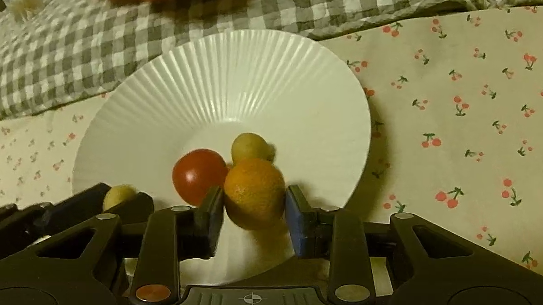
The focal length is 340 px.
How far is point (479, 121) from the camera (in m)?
0.199
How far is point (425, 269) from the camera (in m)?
0.060
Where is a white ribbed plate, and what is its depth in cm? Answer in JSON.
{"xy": [274, 84], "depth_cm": 25.4}
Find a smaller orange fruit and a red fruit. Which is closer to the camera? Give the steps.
Smaller orange fruit: at (254, 187), depth ≈ 13.1 cm
Red fruit: at (201, 170), depth ≈ 20.3 cm
Compare the depths: 13.1 < 20.3
Answer: smaller orange fruit
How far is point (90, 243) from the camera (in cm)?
7.2
